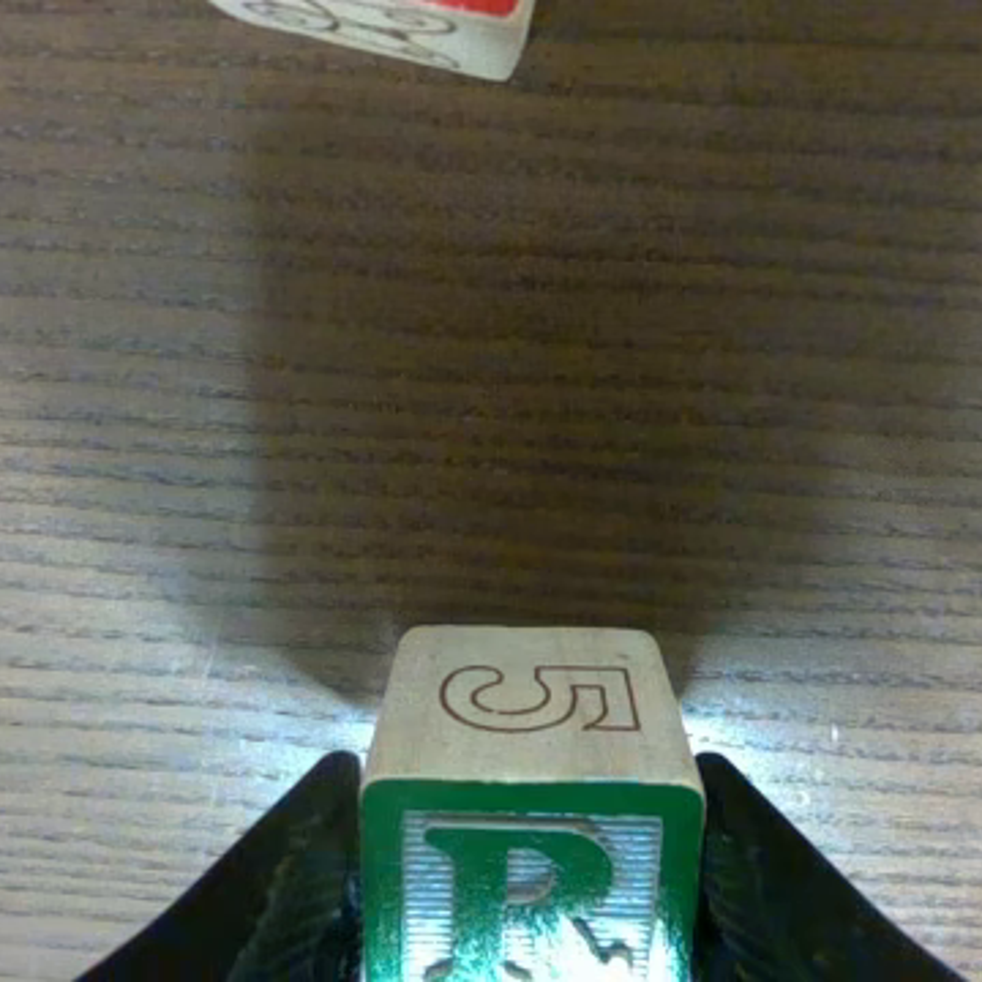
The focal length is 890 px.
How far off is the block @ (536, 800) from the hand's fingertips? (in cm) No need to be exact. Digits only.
2
